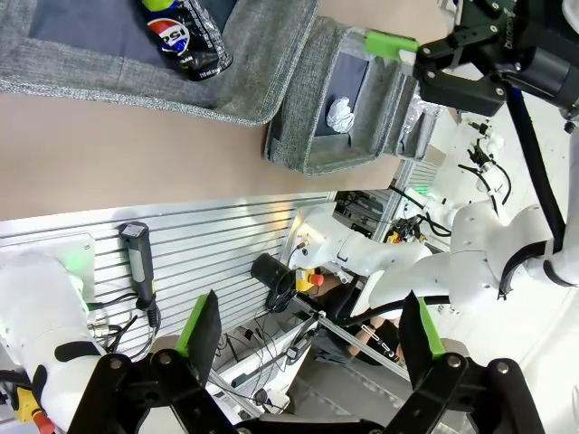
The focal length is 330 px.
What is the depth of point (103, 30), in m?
0.25
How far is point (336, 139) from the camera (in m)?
0.63
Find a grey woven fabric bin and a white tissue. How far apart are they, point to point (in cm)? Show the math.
Grey woven fabric bin: at (264, 32), depth ~ 33.2 cm
White tissue: at (340, 117), depth ~ 55.0 cm
Offset across the image ~ 12.4 cm
Depth offset = 55.0 - 33.2 = 21.8 cm
Distance = sqrt(offset across the image**2 + depth offset**2) = sqrt(12.4**2 + 21.8**2) = 25.1 cm
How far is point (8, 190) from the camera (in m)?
0.23
